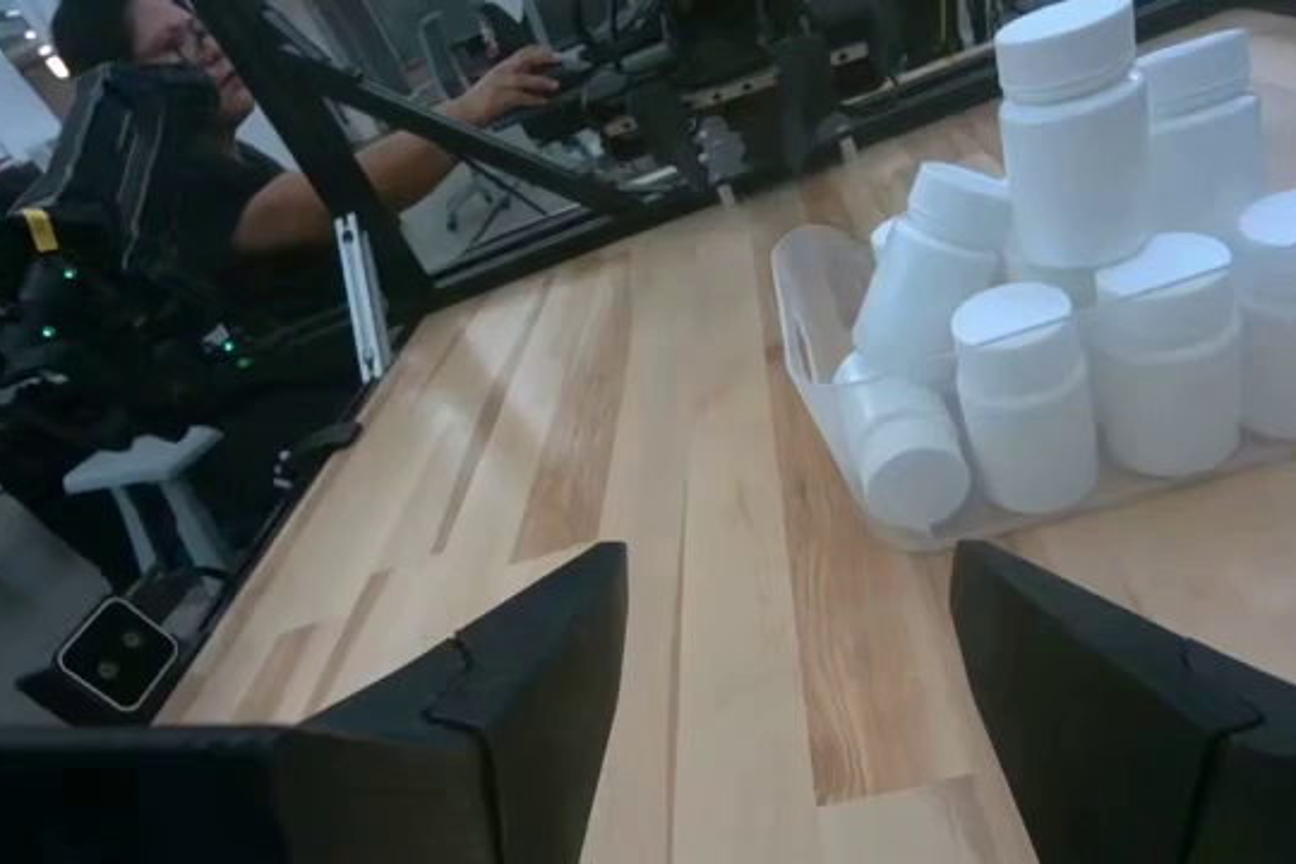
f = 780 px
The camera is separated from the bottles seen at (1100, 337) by 23 cm.
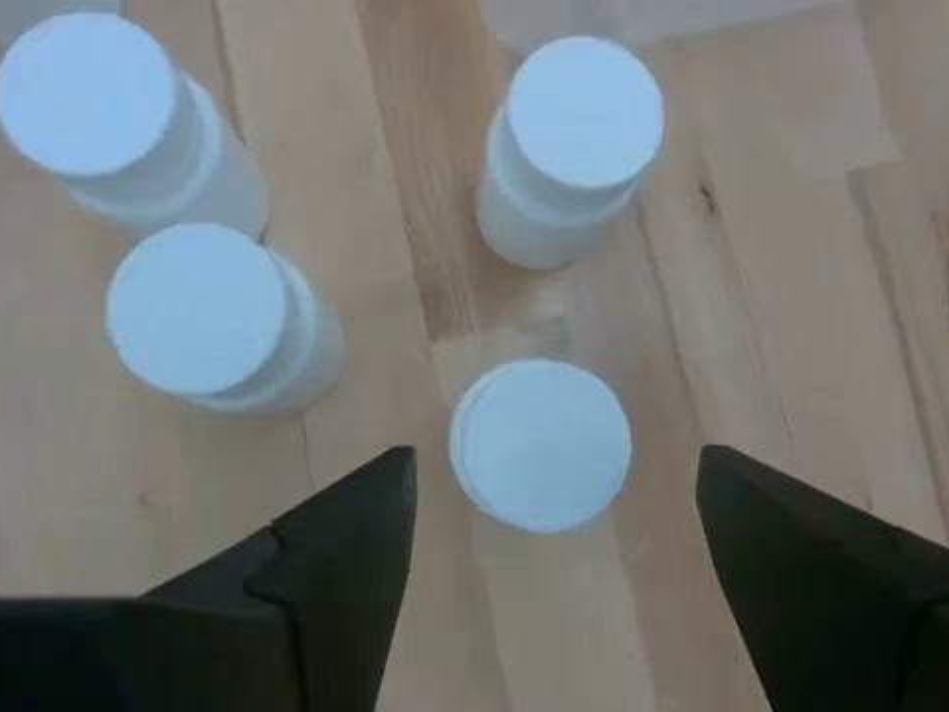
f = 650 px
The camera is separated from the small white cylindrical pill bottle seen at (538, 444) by 13 cm.
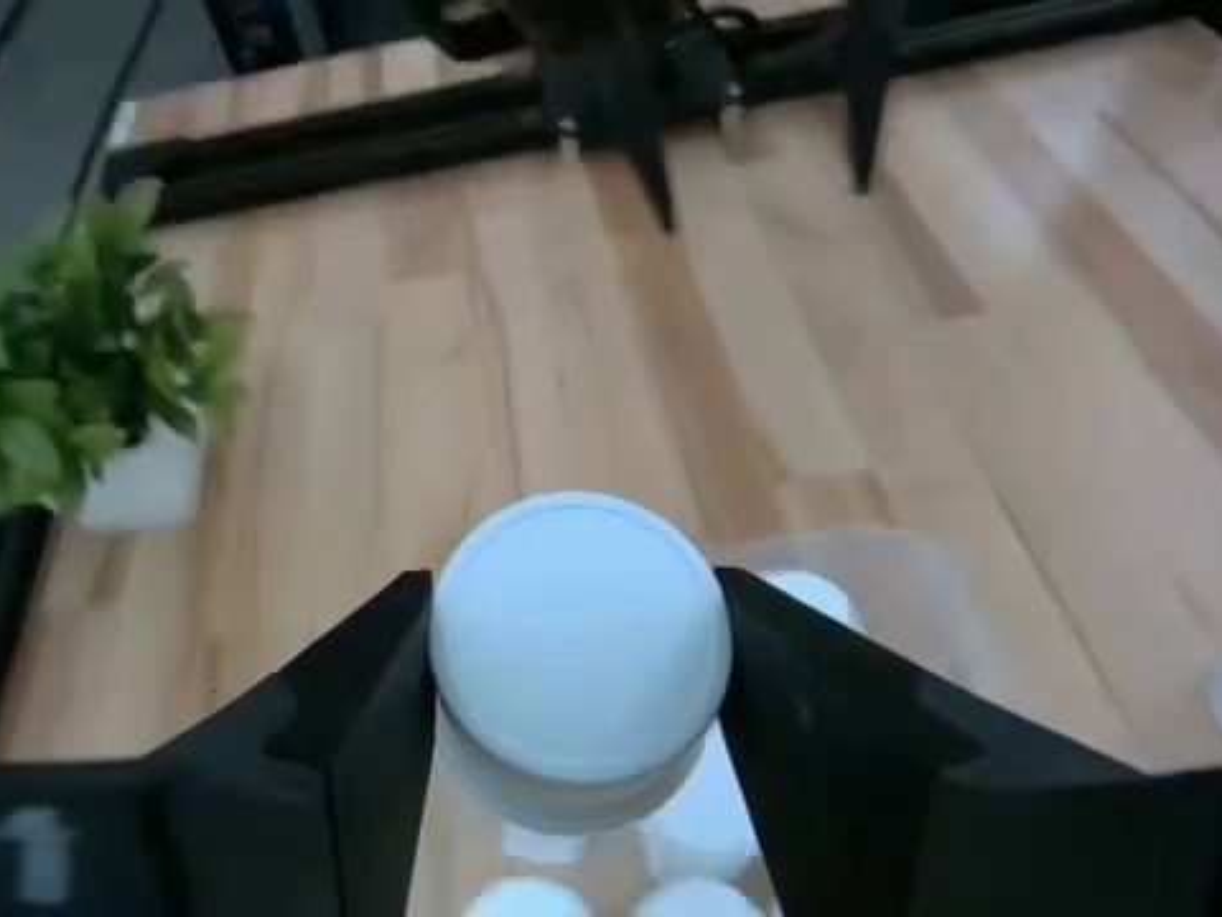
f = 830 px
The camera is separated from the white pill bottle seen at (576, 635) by 9 cm.
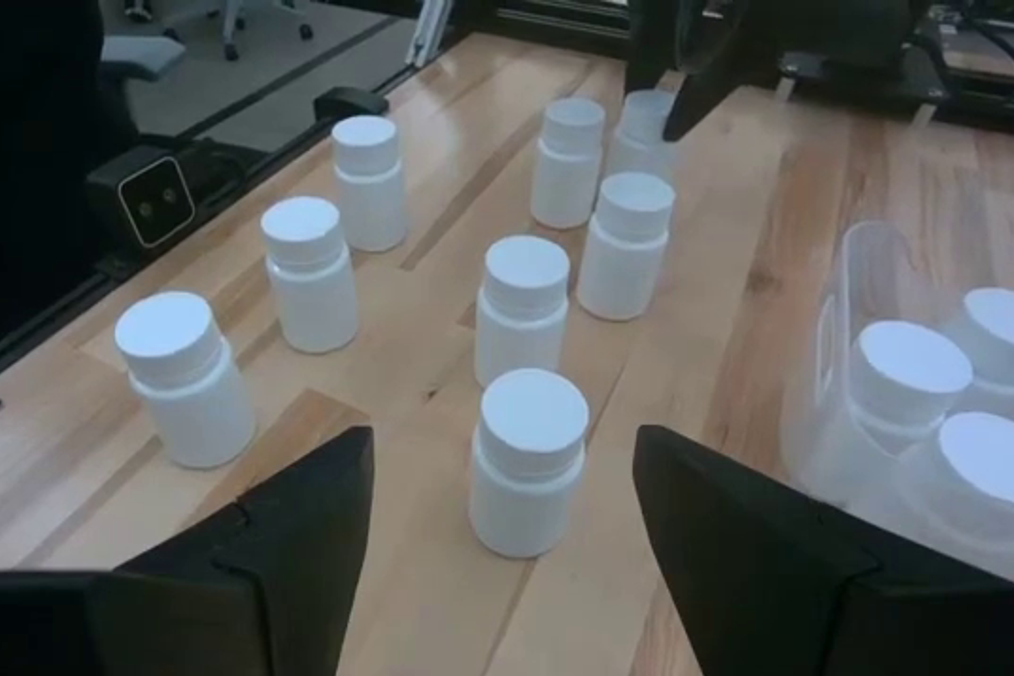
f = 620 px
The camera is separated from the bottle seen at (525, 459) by 20 cm.
